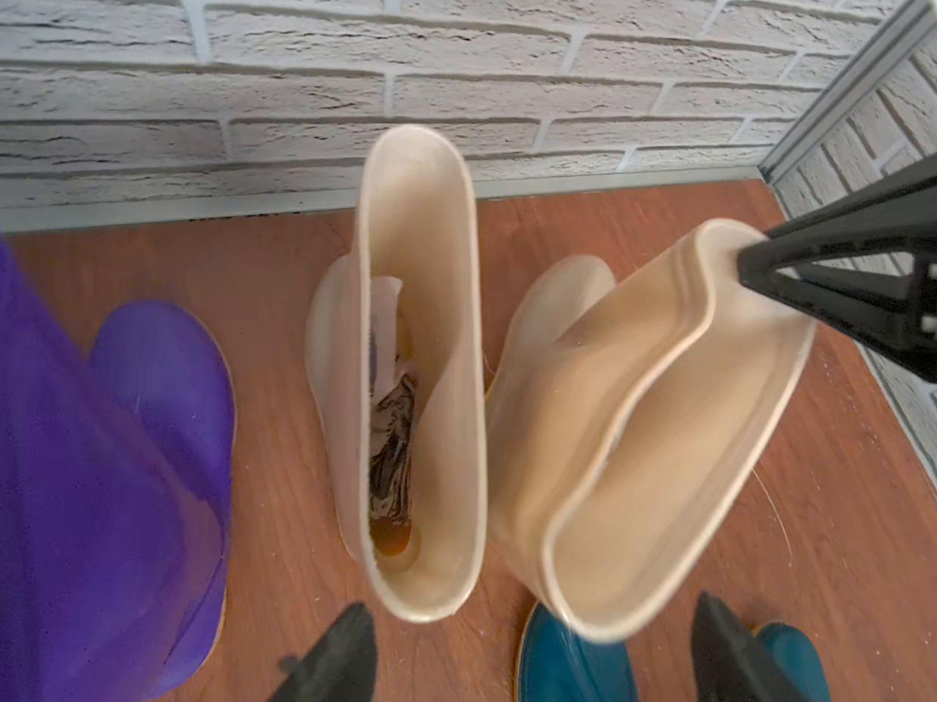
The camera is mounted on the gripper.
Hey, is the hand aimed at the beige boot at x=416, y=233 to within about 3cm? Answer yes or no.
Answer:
No.
